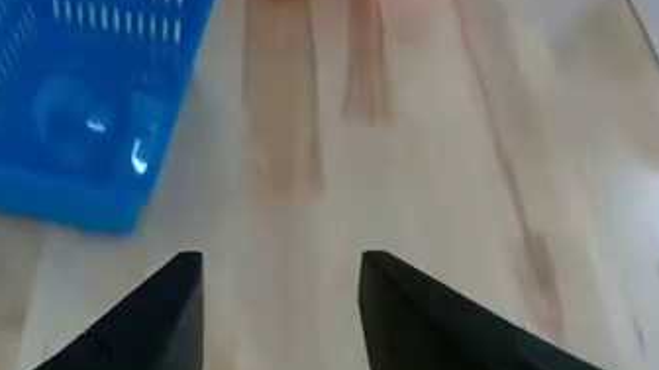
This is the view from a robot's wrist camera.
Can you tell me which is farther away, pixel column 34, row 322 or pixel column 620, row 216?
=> pixel column 620, row 216
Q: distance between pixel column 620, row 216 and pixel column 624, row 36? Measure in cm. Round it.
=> 15
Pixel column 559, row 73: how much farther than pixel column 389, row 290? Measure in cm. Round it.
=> 32
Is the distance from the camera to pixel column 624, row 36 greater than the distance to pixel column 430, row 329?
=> Yep
